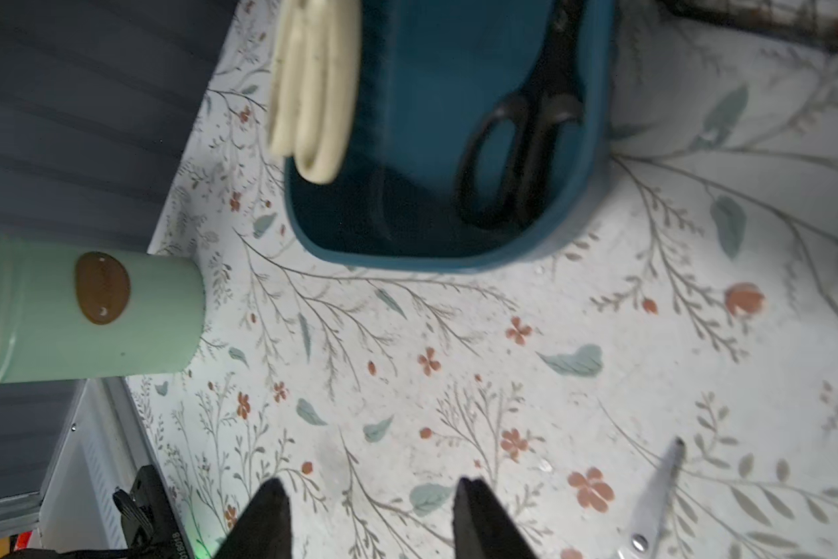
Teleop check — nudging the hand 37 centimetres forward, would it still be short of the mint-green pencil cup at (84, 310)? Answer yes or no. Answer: No
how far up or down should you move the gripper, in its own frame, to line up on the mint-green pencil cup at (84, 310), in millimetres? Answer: 100 down
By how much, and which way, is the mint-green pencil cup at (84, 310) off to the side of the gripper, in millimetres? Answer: 220 to the left
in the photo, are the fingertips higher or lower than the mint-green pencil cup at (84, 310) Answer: Lower
